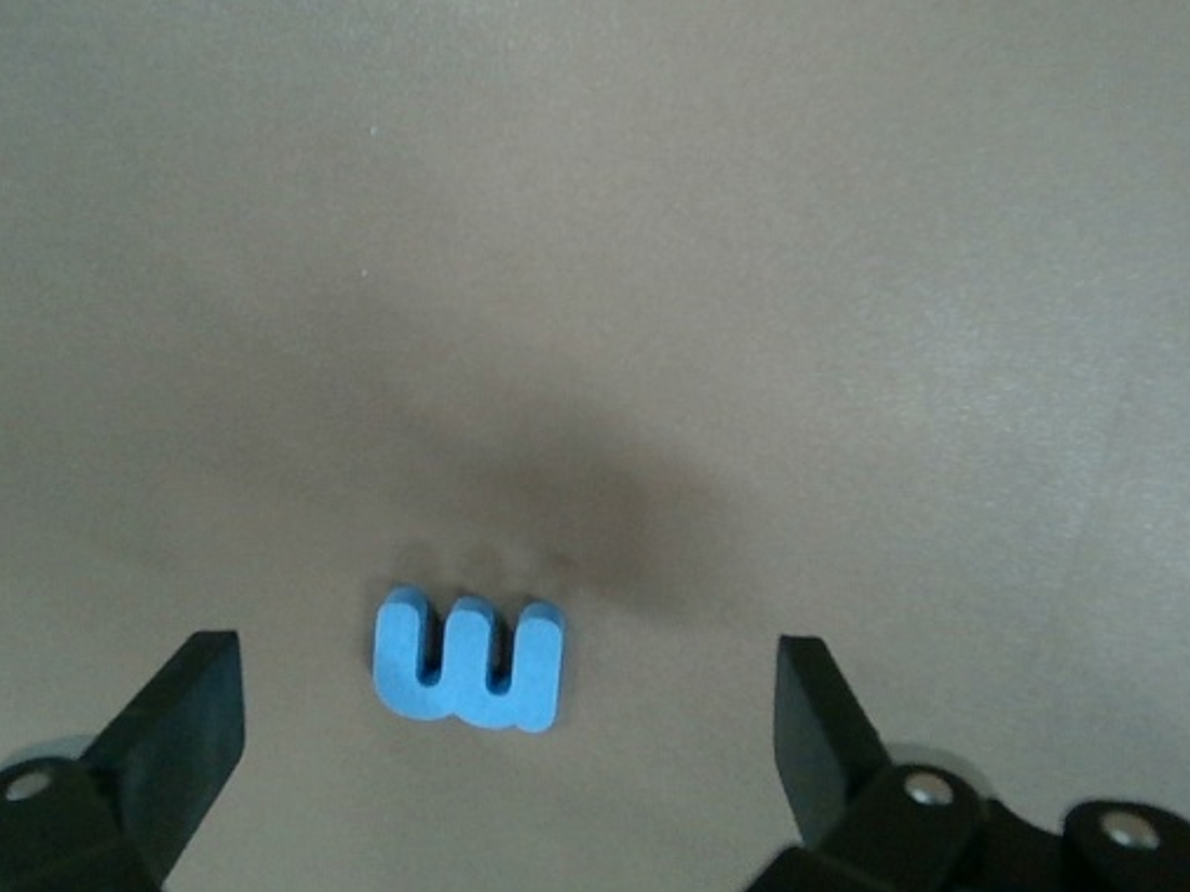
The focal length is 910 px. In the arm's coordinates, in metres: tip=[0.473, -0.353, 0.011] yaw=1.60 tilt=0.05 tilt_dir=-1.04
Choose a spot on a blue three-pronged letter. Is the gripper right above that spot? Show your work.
Blue three-pronged letter: pixel (470, 658)
Going straight down, the gripper lands at: (514, 662)
Gap right in the image: about -0.008 m
Gap up in the image: about 0.000 m
Image right, in the arm's axes = (cos(yaw), sin(yaw)) = (cos(1.60), sin(1.60)) = (-0.029, 1.000)
Image up, in the arm's axes = (-sin(yaw), cos(yaw)) = (-1.000, -0.029)
Move = gap right * image right + gap up * image up = -0.008 * (-0.029, 1.000) + 0.000 * (-1.000, -0.029) = (0.000, -0.008) m
Goal = tip + move = (0.473, -0.353) + (0.000, -0.008) = (0.473, -0.361) m
Distance to move = sqrt(0.000^2 + (-0.008)^2) = 0.008 m
Lined up (within 0.02 m)? 0.008 < 0.02, so yes
